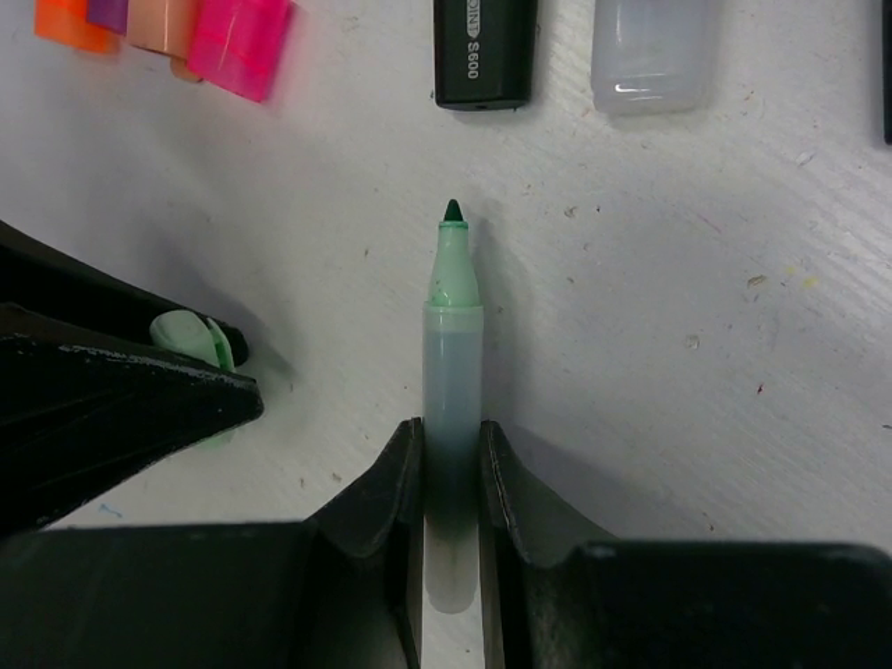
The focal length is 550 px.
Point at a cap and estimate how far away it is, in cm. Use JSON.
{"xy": [240, 35], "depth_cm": 15.1}
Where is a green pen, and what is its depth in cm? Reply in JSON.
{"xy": [453, 310], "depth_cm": 12.7}
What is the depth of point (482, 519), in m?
0.113
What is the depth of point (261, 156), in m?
0.172
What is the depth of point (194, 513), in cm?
21.5
